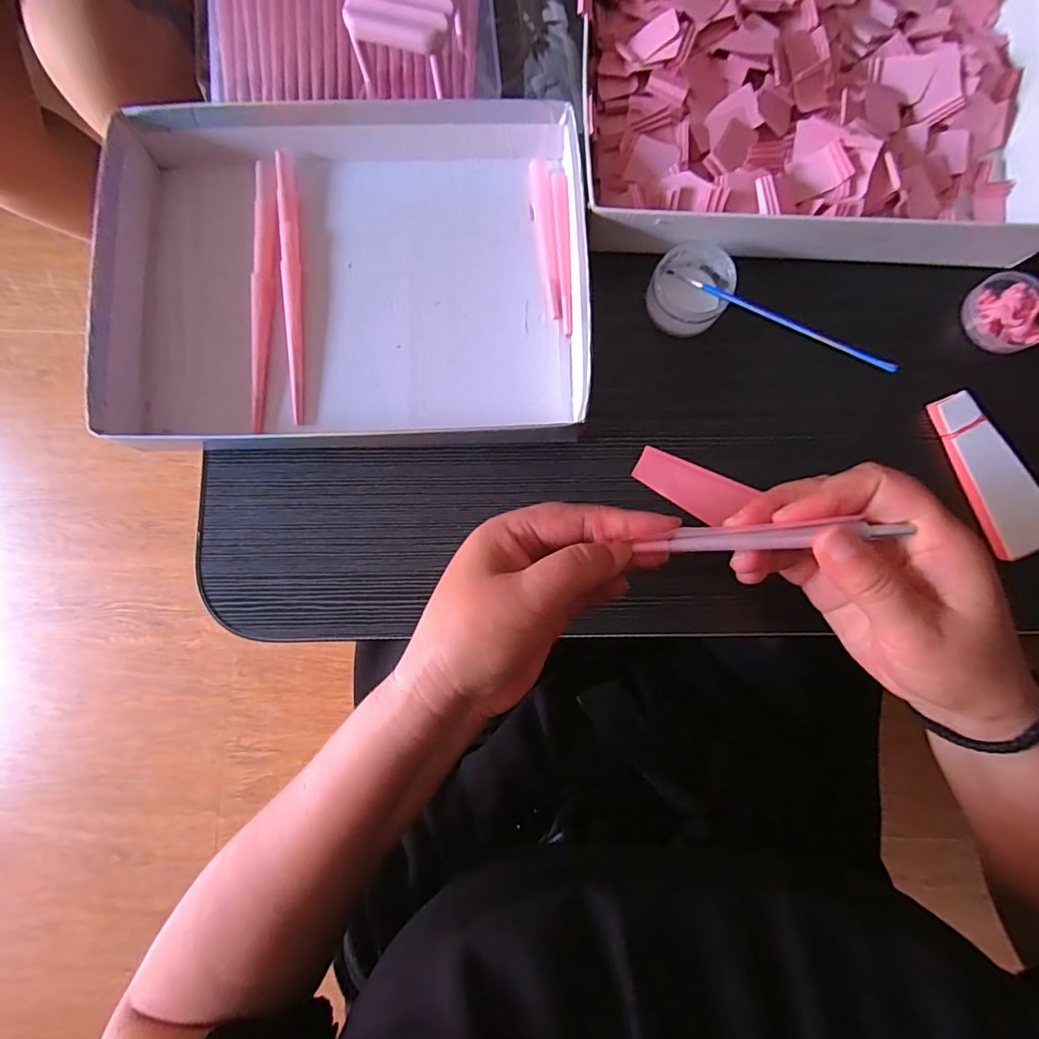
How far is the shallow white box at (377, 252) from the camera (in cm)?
32.5
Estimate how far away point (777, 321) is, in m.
0.294
